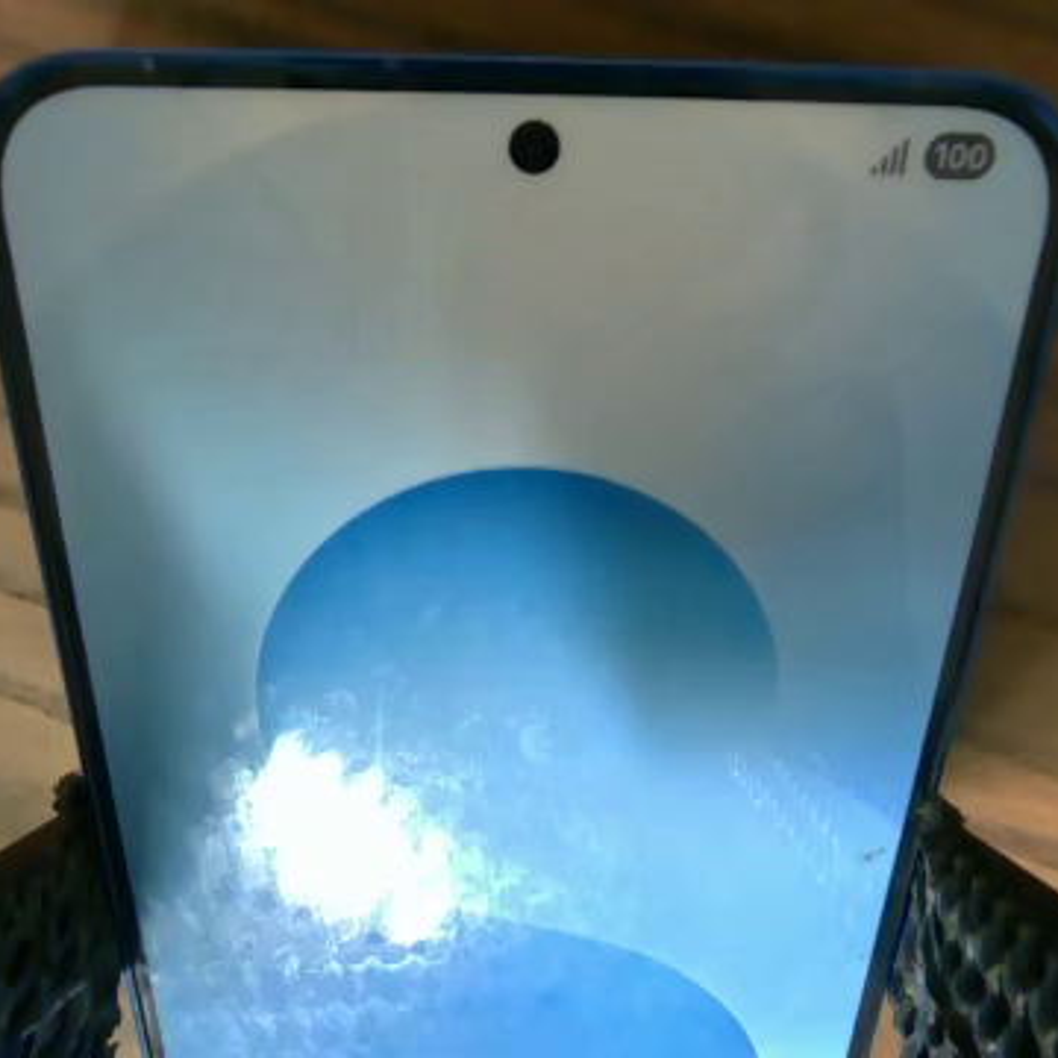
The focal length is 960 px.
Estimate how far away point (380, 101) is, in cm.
5.6
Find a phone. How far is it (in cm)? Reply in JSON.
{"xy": [521, 354], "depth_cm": 6.3}
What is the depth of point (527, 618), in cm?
7.2
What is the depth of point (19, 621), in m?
0.100
